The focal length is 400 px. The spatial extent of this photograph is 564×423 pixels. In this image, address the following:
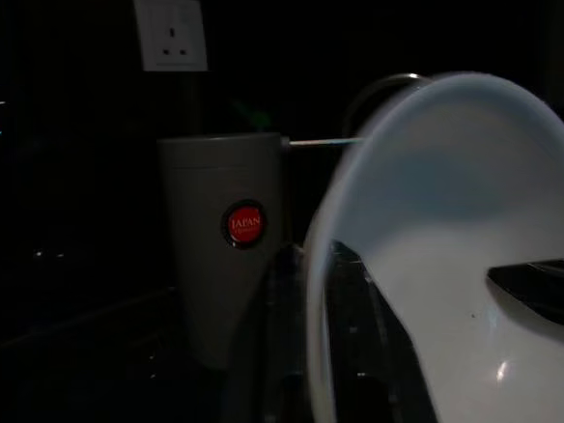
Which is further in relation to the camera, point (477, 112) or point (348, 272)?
point (477, 112)

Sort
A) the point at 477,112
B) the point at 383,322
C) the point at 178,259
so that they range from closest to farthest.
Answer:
1. the point at 383,322
2. the point at 477,112
3. the point at 178,259

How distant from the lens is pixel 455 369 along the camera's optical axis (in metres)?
0.135

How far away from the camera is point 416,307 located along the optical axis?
13.6 cm

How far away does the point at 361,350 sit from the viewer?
0.220 feet

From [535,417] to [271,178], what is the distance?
309mm

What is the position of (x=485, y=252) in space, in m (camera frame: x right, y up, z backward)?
(0.076, -0.015, -0.146)

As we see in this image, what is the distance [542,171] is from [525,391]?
77 millimetres

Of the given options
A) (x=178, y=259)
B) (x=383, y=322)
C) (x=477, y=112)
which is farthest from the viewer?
(x=178, y=259)

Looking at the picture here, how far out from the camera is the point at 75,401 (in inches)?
14.74

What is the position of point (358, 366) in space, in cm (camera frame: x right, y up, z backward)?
(1.3, -2.6, -6.5)

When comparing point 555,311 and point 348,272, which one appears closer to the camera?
point 348,272

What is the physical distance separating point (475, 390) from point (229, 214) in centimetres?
28.2

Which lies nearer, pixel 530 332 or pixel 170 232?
pixel 530 332

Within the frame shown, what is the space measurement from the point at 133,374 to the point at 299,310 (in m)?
0.412

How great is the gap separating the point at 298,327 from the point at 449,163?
0.089 meters

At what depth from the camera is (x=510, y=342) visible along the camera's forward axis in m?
0.142

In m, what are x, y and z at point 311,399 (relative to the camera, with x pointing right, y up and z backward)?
(0.005, -0.033, -0.069)

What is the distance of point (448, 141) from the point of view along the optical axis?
0.403ft

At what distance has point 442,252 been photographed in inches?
5.60

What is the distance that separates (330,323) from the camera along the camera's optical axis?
0.247 ft

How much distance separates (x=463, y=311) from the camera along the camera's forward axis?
14.3 centimetres

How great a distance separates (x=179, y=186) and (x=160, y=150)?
48mm
